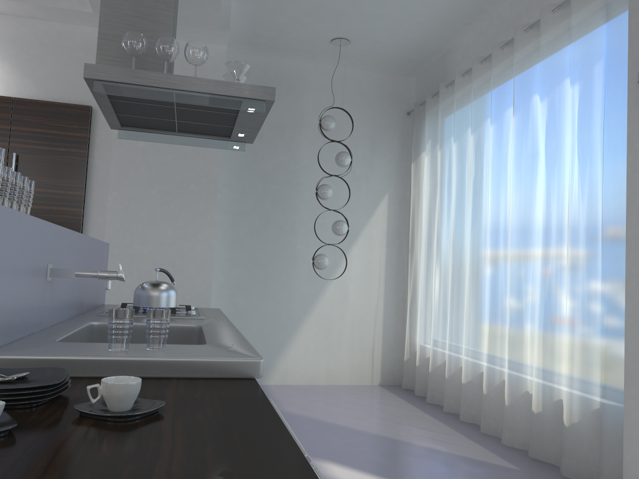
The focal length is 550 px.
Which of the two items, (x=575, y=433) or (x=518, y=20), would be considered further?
(x=518, y=20)

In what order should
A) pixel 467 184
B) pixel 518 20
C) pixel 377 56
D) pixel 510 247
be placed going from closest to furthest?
pixel 510 247, pixel 518 20, pixel 467 184, pixel 377 56

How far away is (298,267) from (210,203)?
4.64 feet

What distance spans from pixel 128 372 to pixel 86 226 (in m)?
3.53

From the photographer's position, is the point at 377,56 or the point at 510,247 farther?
the point at 377,56

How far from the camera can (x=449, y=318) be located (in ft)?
16.3

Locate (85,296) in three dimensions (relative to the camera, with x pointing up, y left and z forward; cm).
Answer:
(-29, 120, 284)

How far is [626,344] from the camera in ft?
9.58

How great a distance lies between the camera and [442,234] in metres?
5.28

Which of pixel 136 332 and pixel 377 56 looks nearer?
pixel 136 332

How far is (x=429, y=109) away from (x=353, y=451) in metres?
3.54

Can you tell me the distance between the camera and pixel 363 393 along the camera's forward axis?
5589 millimetres

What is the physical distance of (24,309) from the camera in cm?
176

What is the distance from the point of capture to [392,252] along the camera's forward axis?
6.21 metres

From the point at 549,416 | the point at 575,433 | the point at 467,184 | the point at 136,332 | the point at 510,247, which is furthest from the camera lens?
the point at 467,184

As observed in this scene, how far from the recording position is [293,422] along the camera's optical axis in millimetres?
4357

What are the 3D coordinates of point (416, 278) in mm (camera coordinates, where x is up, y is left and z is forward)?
(-412, -1025, 5846)

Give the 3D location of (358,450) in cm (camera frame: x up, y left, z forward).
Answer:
(-142, -26, 373)

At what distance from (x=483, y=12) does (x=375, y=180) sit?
2088mm

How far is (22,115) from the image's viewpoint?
4.55 meters

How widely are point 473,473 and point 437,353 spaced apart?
187 centimetres

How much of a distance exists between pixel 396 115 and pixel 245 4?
2.22m

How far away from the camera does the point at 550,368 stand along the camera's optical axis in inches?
143
